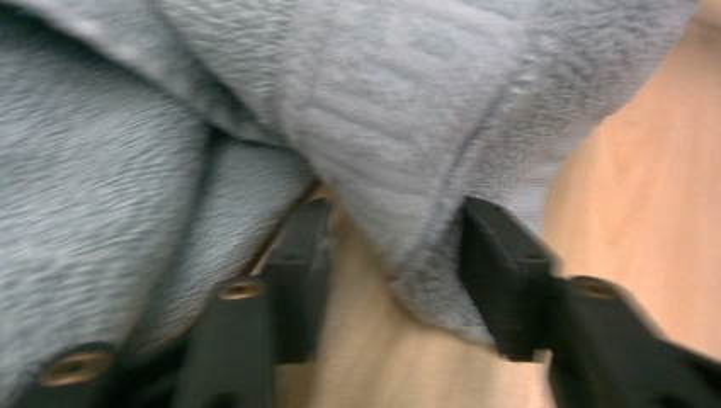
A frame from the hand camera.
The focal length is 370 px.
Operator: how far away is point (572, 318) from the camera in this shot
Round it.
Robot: Close to 0.06 meters.
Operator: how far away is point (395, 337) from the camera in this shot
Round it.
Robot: Close to 0.12 meters.
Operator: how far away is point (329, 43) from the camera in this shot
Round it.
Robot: Close to 0.08 meters.
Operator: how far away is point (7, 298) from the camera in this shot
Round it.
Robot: Close to 0.08 meters.
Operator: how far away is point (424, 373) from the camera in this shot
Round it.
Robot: Close to 0.12 meters.
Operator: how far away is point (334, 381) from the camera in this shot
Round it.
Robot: Close to 0.11 meters.
